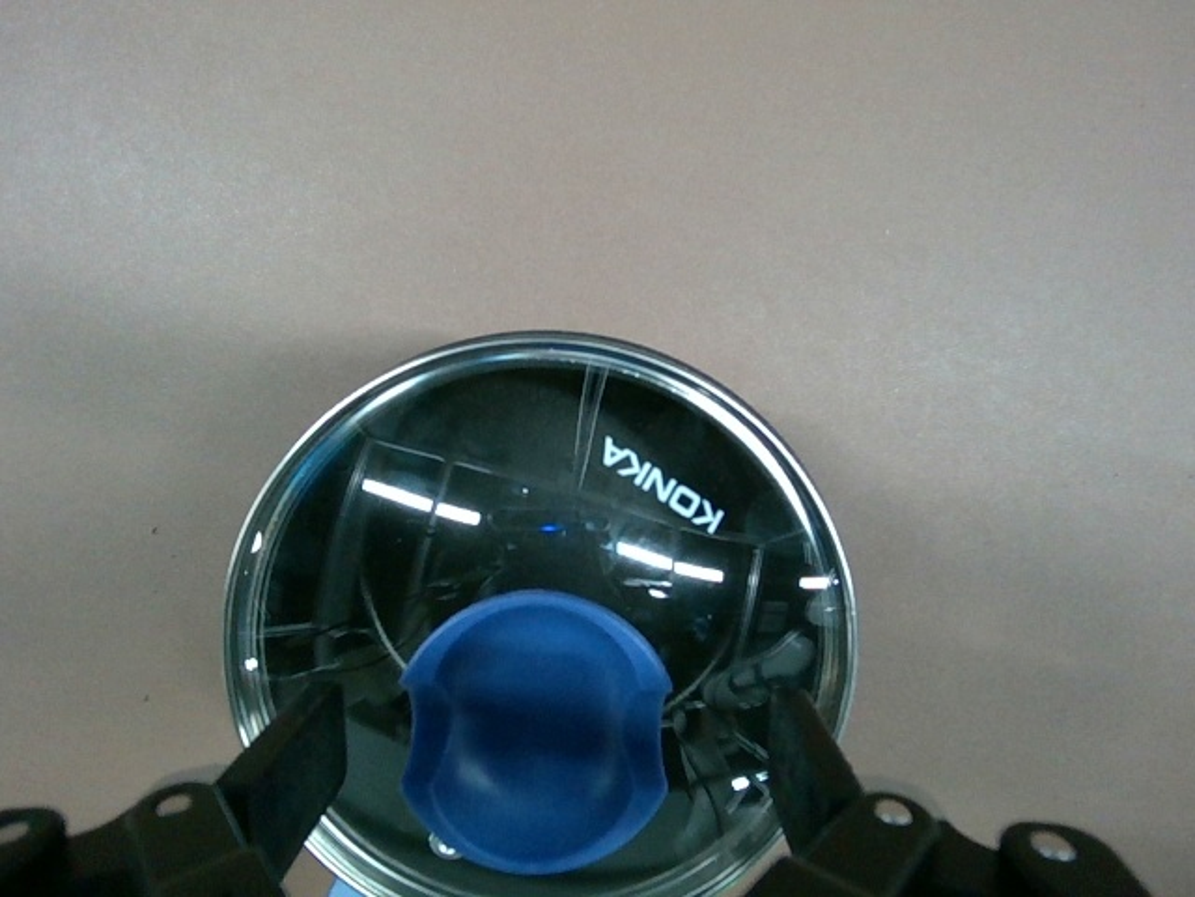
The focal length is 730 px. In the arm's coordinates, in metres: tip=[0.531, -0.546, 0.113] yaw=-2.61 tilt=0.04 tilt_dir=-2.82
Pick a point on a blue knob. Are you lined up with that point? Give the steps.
Blue knob: at (536, 731)
Going straight down, the gripper lands at: (558, 730)
Gap right in the image ≈ -0.004 m
Gap up in the image ≈ 0.007 m
Image right, in the arm's axes = (cos(yaw), sin(yaw)) = (cos(-2.61), sin(-2.61)) = (-0.862, -0.507)
Image up, in the arm's axes = (-sin(yaw), cos(yaw)) = (0.507, -0.862)
Move = gap right · image right + gap up · image up = -0.004 · (-0.862, -0.507) + 0.007 · (0.507, -0.862) = (0.007, -0.004) m
New position = tip + move = (0.531, -0.546) + (0.007, -0.004) = (0.538, -0.550) m
Length of the move = √(0.007² + (-0.004)²) = 0.008 m
Lined up (within 0.02 m)? 0.008 < 0.02, so yes
